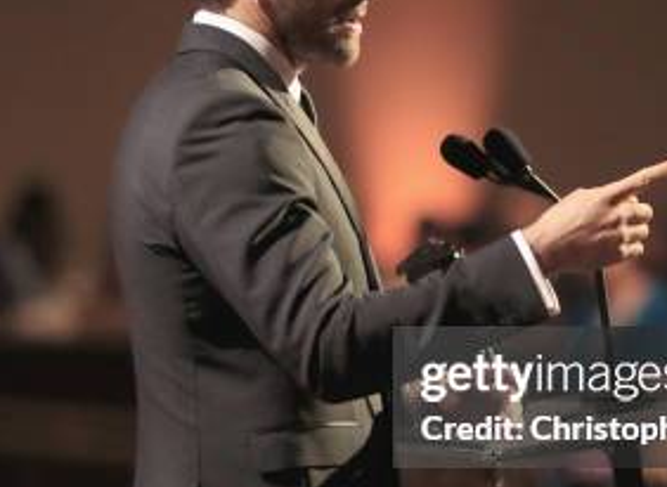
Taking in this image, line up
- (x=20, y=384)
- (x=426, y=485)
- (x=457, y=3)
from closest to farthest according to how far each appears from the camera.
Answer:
(x=426, y=485)
(x=20, y=384)
(x=457, y=3)

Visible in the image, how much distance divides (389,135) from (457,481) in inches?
366

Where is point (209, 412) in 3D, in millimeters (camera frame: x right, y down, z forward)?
(-127, 173, 5097)

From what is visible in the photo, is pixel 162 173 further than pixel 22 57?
No

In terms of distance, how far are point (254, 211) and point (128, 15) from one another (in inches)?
596

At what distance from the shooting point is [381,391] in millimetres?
5064

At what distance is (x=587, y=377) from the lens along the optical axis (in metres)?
5.39

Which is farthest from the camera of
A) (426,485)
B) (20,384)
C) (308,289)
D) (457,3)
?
(457,3)

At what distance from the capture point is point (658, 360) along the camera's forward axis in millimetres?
5428

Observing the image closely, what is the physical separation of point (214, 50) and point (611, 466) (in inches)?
24.1

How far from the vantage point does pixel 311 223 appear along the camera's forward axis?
492 centimetres

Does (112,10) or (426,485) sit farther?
(112,10)

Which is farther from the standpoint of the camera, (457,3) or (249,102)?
(457,3)

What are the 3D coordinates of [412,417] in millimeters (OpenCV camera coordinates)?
(83, 182, 5198)

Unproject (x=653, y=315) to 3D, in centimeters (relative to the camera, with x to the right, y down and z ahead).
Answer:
(76, 17, 1180)

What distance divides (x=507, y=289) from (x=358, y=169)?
9538mm

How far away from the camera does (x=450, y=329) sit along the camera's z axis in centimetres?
503

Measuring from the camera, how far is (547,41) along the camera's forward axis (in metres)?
19.7

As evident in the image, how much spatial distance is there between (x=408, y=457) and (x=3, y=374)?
780 cm

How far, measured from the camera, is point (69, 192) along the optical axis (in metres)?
20.8

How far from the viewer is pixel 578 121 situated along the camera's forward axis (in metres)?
18.5

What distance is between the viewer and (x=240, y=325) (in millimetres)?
5082

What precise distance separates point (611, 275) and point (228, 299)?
7.73 meters
